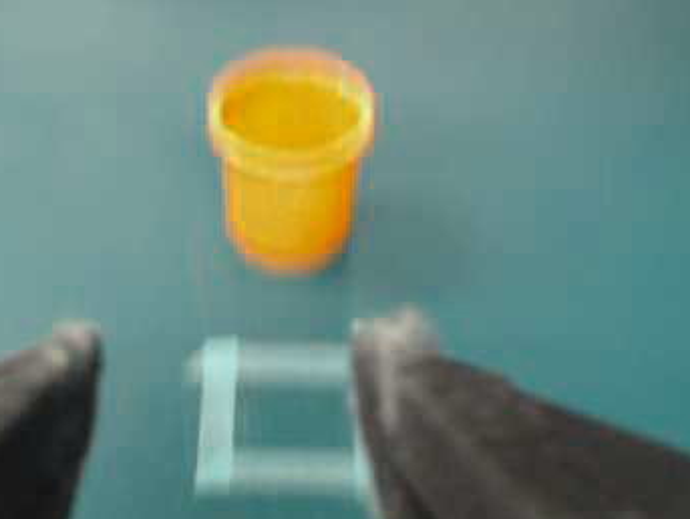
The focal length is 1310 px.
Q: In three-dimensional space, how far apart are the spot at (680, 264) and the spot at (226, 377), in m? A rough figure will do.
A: 0.18
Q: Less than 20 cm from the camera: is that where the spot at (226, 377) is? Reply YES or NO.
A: NO
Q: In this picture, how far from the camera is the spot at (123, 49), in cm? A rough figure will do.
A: 58
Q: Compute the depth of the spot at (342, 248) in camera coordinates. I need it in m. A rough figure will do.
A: 0.50
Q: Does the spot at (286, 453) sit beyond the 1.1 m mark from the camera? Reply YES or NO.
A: NO
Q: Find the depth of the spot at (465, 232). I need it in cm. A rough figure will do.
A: 52
